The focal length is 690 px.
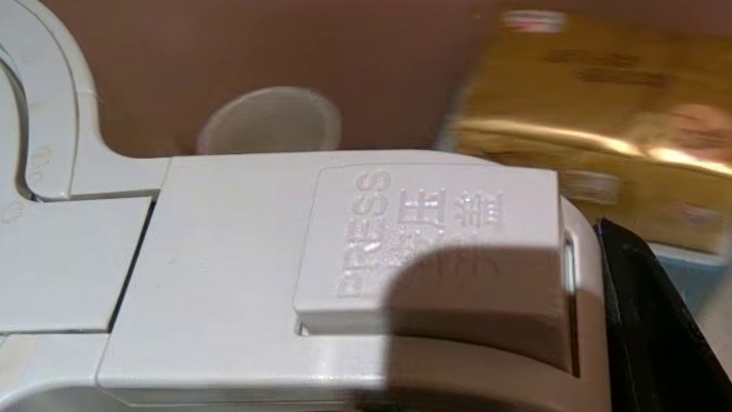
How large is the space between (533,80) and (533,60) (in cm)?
1.3

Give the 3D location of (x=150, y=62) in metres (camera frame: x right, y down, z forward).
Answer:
(-0.128, -0.086, 0.455)

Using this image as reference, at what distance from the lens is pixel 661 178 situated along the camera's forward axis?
0.278 m

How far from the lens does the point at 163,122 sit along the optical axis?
1.642ft

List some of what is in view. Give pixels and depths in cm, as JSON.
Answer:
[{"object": "gold packet", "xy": [619, 116], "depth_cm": 28.5}]

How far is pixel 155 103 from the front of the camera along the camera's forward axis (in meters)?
0.486

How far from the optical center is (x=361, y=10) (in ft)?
1.315

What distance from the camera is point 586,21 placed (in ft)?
1.074

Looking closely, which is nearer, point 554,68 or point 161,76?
point 554,68

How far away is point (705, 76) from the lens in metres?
0.292

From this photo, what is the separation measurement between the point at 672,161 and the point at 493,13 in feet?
0.516

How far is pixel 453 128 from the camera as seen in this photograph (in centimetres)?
30.7

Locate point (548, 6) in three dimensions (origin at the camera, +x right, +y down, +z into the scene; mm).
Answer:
(102, -110, 379)

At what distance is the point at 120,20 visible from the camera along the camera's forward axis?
43.2cm

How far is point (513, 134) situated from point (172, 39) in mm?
236
